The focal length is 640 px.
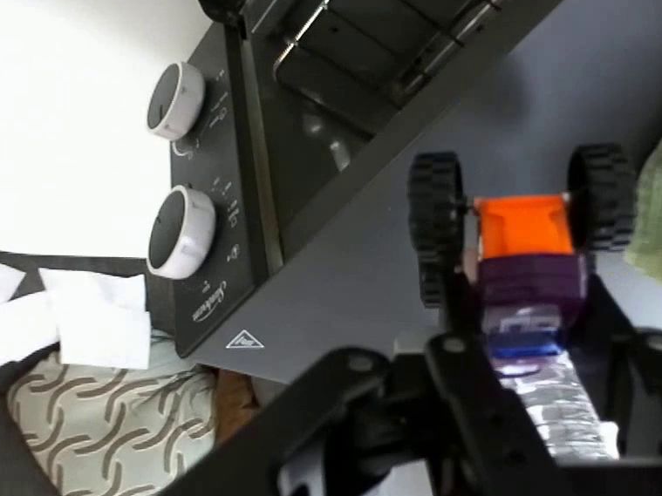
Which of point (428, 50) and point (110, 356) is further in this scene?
point (110, 356)

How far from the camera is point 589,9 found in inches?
6.49

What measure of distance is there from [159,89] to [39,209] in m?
0.207

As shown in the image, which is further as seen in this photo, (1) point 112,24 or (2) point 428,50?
(1) point 112,24

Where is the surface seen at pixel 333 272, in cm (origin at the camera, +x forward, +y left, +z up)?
(25.2, -0.1, -1.0)

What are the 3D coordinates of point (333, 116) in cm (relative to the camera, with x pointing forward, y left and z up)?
(34.2, -0.2, 7.0)

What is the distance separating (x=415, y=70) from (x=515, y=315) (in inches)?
8.79

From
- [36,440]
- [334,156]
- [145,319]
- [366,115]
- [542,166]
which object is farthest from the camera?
[36,440]

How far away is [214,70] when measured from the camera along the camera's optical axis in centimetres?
34.8

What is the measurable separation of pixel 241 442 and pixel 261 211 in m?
0.190

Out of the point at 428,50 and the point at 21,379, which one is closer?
the point at 428,50

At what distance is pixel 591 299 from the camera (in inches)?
5.69

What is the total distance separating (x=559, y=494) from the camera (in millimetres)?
75

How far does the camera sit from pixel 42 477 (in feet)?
4.426

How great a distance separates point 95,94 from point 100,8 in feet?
0.212

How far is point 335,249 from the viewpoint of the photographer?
241mm

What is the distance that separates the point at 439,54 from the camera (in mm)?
332

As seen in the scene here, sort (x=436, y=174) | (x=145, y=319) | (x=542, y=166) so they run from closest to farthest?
(x=436, y=174), (x=542, y=166), (x=145, y=319)

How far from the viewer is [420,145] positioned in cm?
20.1

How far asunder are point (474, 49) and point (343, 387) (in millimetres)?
120

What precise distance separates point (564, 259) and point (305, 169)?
0.585 feet

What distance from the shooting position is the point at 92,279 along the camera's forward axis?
113.3 cm

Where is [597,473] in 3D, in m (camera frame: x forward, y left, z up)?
(0.089, -0.039, -0.033)
